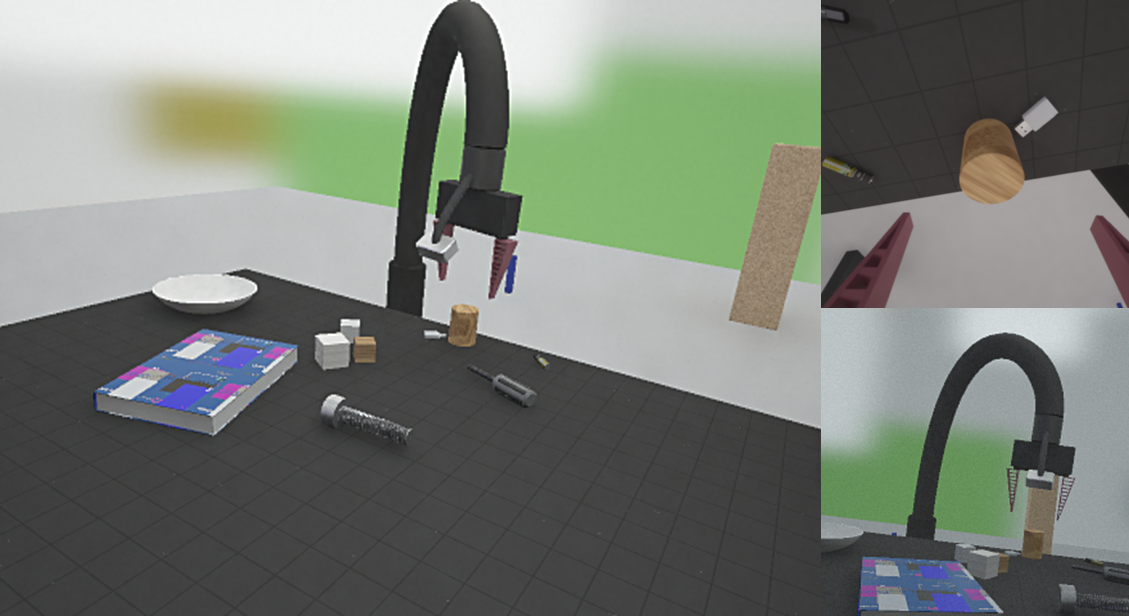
The distance between the lens and the cylinder located at (x=990, y=163) is 13.0 cm.
The estimated depth of the battery located at (x=848, y=170) from the camera is 19.9 cm.
In this image, the spot at pixel (x=940, y=239) is behind the spot at pixel (x=839, y=140) by roughly 114.7 cm.
